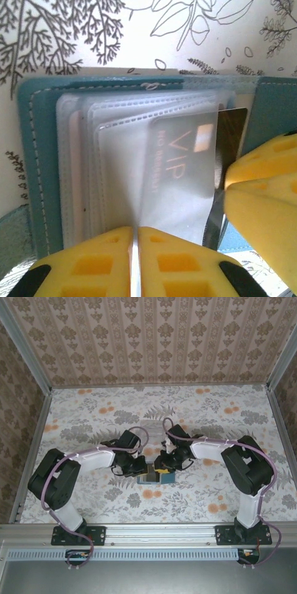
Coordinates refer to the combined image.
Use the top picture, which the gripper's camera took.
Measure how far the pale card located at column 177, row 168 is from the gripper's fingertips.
0.032 m
